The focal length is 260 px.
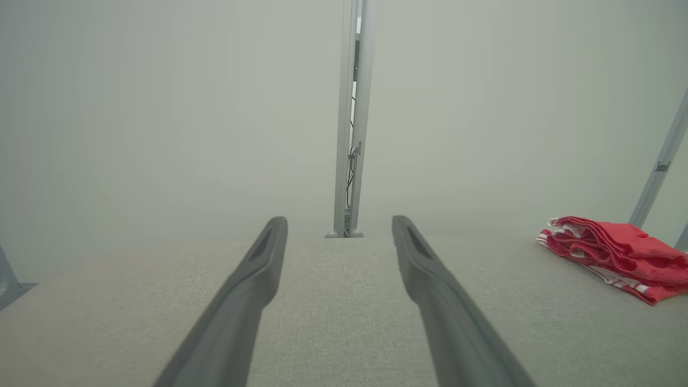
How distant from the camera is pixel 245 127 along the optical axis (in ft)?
2.093

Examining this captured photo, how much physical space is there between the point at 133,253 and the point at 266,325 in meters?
0.285

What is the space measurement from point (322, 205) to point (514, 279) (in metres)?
0.480

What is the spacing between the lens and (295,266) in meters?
0.391

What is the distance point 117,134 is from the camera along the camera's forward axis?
587mm

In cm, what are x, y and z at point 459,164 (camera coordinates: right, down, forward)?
(32.9, -6.5, 75.0)

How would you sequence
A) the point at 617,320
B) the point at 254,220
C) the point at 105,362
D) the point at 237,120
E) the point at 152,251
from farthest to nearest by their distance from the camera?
the point at 254,220
the point at 237,120
the point at 152,251
the point at 617,320
the point at 105,362

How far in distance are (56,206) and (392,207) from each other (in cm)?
85.6

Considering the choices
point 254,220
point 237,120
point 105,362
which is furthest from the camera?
point 254,220

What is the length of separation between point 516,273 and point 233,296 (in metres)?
0.450

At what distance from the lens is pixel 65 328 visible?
26.5cm

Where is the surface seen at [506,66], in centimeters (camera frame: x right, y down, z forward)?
(41.6, -31.0, 66.6)

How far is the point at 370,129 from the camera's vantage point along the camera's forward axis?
699 millimetres

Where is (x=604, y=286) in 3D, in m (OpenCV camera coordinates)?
(0.385, 0.145, 0.375)

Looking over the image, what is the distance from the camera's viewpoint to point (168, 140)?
2.021 feet

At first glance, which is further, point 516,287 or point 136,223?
point 136,223

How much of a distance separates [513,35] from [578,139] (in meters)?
0.373

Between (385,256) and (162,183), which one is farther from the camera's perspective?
(162,183)

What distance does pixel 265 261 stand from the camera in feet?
0.257

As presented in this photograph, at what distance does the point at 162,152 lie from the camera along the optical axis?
2.048 feet

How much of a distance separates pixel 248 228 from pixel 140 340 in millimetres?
484

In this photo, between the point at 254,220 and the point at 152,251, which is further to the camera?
the point at 254,220

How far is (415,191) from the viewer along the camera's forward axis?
768mm
